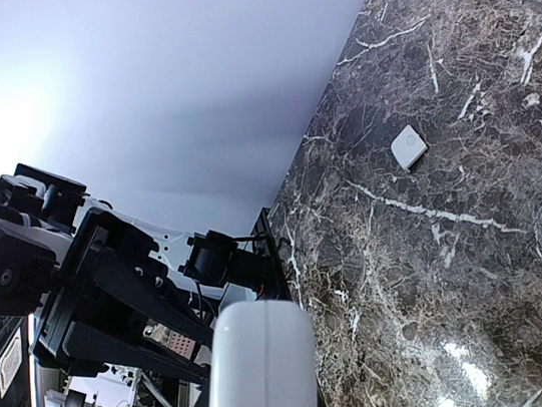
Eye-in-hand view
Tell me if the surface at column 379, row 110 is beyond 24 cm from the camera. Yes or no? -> Yes.
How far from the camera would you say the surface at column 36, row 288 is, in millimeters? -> I'd say 132 mm.
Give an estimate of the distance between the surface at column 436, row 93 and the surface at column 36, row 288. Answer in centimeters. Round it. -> About 36 cm, straight-line.
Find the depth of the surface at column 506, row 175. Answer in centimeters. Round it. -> It's about 21 cm away.
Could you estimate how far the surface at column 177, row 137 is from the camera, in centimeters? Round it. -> Looks like 69 cm.
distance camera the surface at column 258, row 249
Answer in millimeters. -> Approximately 661 mm.
